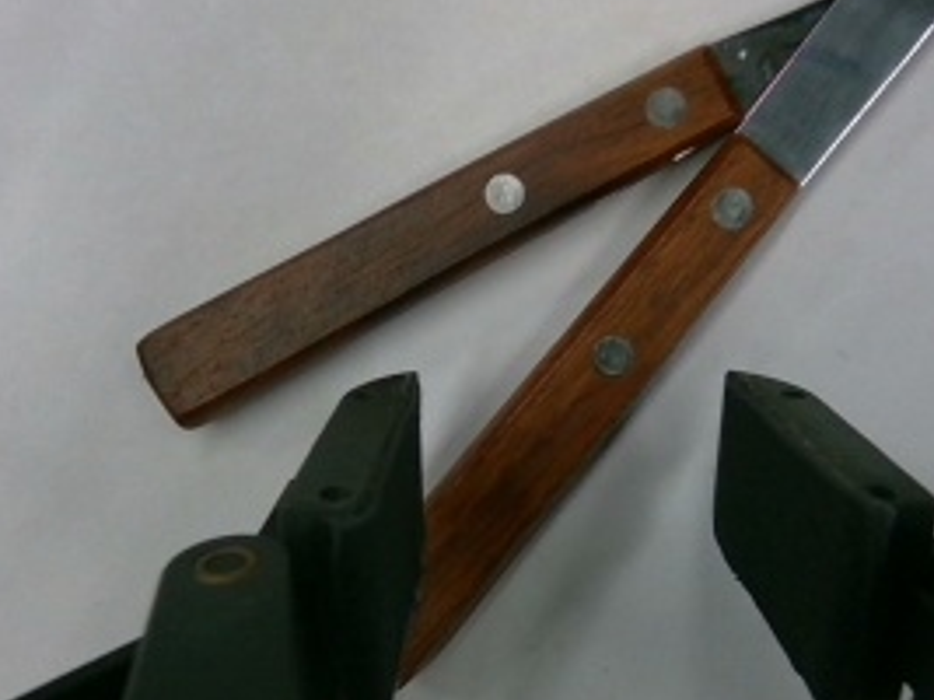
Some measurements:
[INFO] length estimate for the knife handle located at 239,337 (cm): 9.9
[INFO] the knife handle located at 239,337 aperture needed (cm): 1.3
